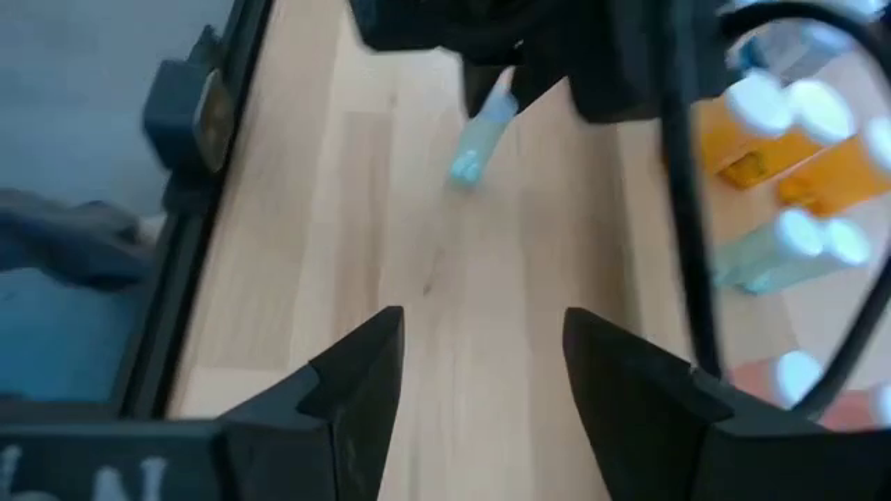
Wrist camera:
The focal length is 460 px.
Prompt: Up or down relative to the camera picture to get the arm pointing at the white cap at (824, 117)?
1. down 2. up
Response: 2

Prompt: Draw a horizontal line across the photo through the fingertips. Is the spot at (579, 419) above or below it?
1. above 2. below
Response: 2

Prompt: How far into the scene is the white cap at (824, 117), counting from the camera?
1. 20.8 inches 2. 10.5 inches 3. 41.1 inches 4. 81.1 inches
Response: 2

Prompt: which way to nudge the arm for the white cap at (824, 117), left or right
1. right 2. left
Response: 1

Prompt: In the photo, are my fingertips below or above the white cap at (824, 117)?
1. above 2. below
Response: 2

